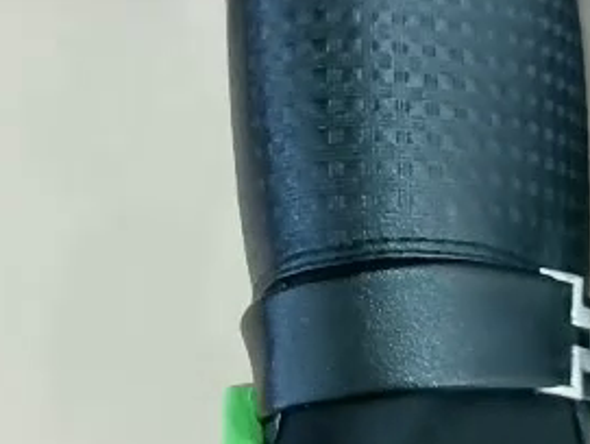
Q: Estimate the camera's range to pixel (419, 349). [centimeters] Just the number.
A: 12.5
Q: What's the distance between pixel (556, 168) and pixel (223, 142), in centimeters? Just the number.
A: 20.5
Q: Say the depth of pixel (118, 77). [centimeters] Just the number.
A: 33.0
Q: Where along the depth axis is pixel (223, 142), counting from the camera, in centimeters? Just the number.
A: 33.1
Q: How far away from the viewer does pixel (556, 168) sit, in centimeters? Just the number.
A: 14.3
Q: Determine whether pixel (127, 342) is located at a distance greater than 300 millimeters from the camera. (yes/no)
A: Yes
